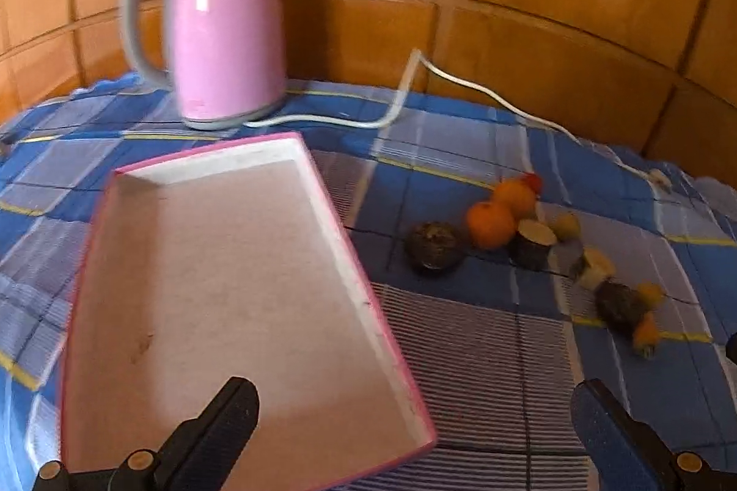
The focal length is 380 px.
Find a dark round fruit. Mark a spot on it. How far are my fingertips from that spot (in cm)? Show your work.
Where the fingertips would meet: at (413, 367), depth ≈ 13.1 cm
Dark round fruit: at (434, 244), depth ≈ 25.2 cm
Ahead = object depth - fingertip depth = 25.2 - 13.1 = 12.1 cm
Right of the fingertips ≈ 1.4 cm
Down from the fingertips ≈ -5.2 cm
Distance = √(ahead² + right² + down²) = √(12.1² + 1.4² + (-5.2)²) = 13.2 cm
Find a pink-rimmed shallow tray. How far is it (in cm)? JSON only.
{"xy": [112, 308], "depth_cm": 18.3}
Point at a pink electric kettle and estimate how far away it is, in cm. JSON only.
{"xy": [222, 27], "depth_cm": 29.1}
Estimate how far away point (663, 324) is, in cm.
27.6
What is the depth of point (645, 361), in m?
0.243
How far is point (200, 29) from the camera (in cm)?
28.2
